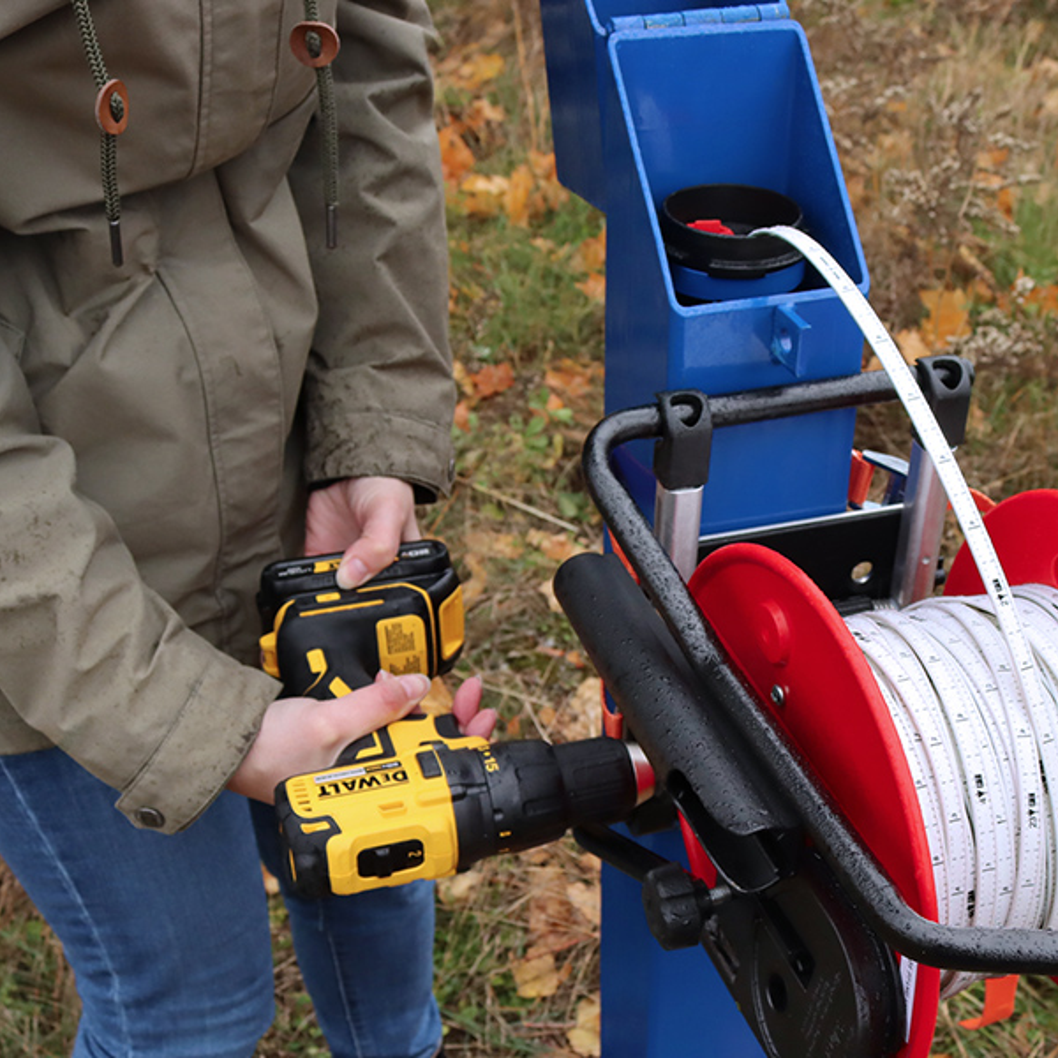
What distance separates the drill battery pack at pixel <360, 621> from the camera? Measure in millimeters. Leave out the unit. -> 835
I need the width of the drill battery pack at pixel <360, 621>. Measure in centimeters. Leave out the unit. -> 7
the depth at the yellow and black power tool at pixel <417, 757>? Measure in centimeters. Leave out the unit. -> 72
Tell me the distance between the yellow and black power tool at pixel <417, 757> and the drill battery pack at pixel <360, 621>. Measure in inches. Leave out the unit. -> 5
